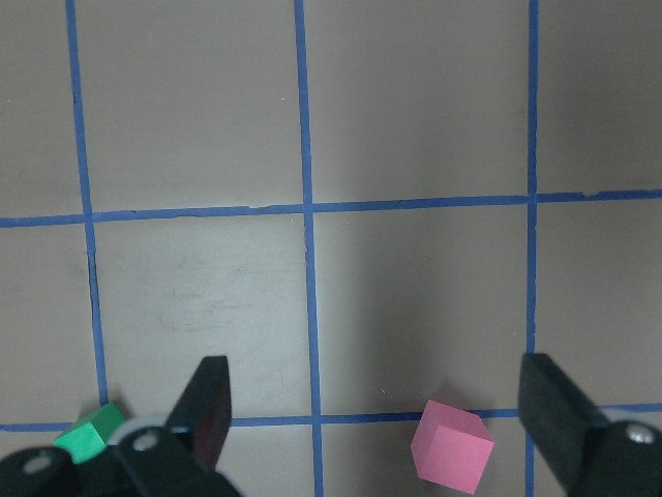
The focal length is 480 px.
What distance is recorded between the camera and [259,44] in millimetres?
499

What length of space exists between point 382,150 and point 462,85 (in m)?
0.11

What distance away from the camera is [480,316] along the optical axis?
0.52m

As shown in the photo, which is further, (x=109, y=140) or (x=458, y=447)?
(x=109, y=140)

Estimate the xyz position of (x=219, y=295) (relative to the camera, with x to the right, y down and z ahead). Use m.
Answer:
(-0.125, 0.052, 0.518)

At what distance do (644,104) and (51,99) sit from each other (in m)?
0.63

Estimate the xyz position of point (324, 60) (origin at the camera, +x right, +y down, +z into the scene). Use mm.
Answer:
(-12, -196, 501)

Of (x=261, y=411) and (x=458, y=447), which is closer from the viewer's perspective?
(x=458, y=447)

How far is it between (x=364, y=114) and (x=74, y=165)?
313 mm

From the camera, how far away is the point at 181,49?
500mm

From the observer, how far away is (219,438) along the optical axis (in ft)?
0.42

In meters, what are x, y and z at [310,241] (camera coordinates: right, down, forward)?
(-0.027, -0.006, 0.513)

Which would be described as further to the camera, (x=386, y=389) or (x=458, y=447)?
(x=386, y=389)

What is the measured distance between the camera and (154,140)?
508 millimetres

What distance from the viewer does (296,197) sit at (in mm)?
510

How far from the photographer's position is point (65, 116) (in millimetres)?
507

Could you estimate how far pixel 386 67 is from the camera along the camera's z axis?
50.1 cm

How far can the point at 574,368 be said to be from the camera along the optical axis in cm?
51.9

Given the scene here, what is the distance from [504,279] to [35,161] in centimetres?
51.8

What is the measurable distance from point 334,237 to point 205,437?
40.3 cm

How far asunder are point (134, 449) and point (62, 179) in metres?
0.50
